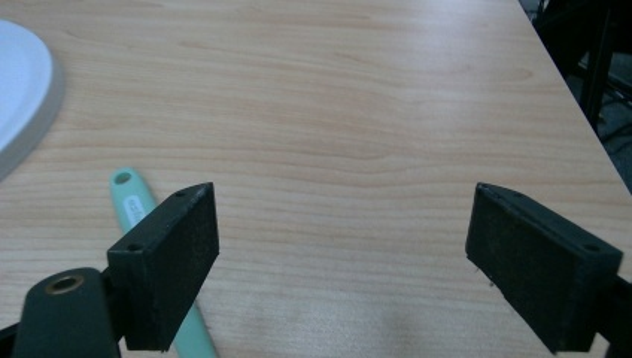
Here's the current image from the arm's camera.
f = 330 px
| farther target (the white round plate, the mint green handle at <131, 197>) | white round plate |
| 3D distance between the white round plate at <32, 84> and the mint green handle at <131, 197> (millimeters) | 115 |
